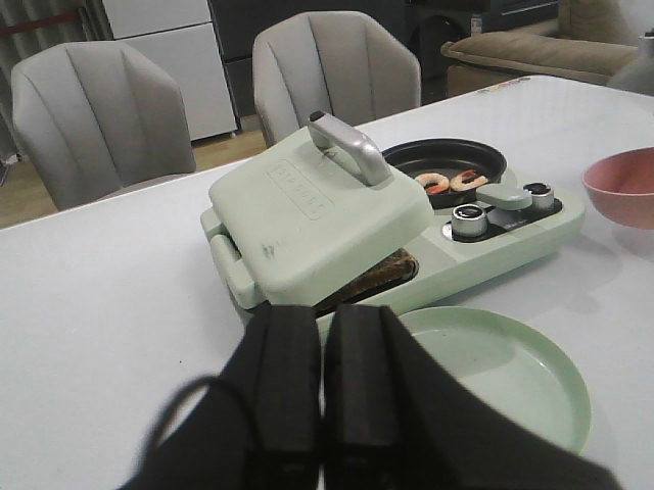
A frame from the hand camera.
Input: Please report how much more distance separates the camera from point (162,119) than from point (293,101). Answer in a sentence.
Output: The distance from the camera to point (162,119) exceeds that to point (293,101) by 0.23m.
Input: Please report how much more distance separates the camera from point (554,252) than from point (305,422). Answer in a sentence.
Output: The distance from the camera to point (554,252) exceeds that to point (305,422) by 0.47m.
Input: Which is closer: point (182,112), point (370,37)? Answer in a sentence.
Output: Between point (370,37) and point (182,112), the nearer to the camera turns out to be point (370,37).
Input: Camera-to-point (264,45) range? Answer in a sentence.
Output: Measured from the camera, point (264,45) is 1.34m away.
